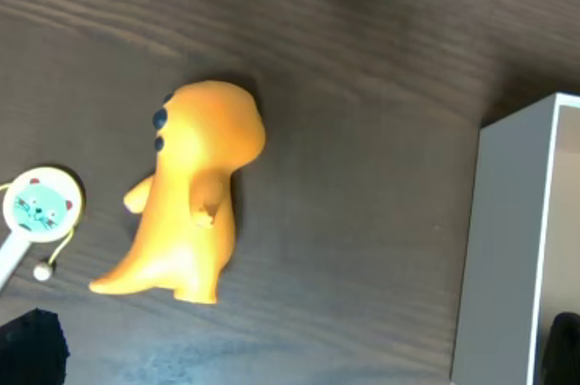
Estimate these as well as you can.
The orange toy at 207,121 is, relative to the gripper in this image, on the left.
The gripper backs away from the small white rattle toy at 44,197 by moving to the right.
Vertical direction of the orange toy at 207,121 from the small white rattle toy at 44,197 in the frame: up
